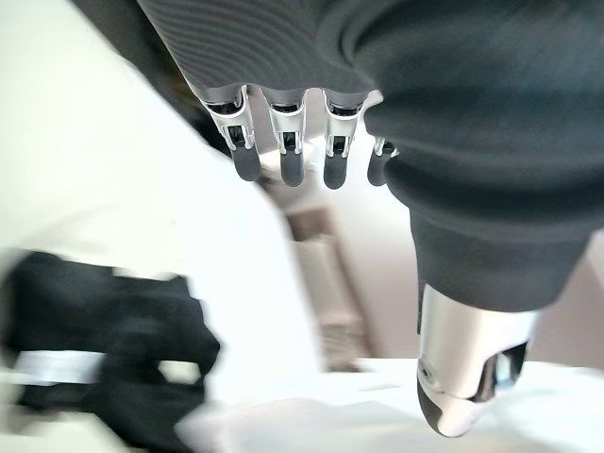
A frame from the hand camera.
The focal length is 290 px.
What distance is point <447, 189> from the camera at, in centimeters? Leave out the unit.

6.1

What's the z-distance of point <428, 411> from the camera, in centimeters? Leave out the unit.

9.6

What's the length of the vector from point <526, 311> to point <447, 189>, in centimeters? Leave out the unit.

3.5

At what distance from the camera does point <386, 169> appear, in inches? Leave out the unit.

2.8

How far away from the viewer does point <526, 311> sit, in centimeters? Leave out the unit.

6.8

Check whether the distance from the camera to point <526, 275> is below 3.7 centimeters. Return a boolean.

false

